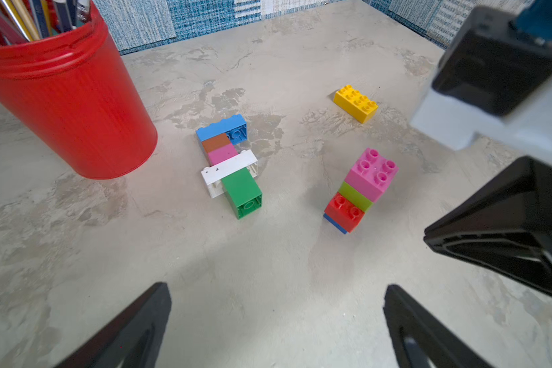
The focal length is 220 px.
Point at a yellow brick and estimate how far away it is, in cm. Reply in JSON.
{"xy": [351, 101], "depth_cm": 36.3}
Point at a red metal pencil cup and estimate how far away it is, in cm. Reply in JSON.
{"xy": [59, 80], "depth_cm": 18.3}
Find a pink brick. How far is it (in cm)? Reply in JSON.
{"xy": [371, 176], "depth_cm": 20.3}
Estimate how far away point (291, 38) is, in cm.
49.3
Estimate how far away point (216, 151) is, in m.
0.270
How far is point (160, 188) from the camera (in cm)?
27.4
